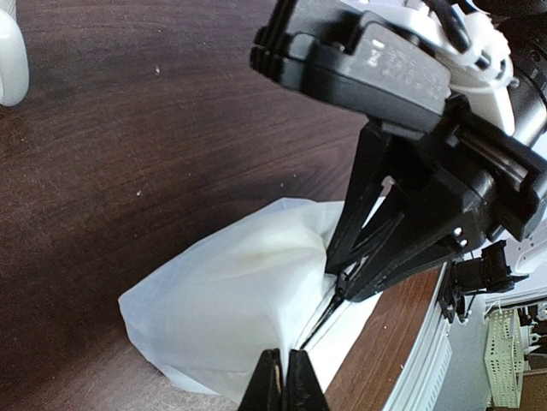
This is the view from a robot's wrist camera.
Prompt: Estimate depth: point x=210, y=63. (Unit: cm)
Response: Somewhere near 24.9 cm.

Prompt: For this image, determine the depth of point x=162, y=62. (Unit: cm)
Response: Approximately 21.3 cm.

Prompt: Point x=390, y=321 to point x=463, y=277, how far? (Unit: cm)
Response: Straight line: 25.0 cm.

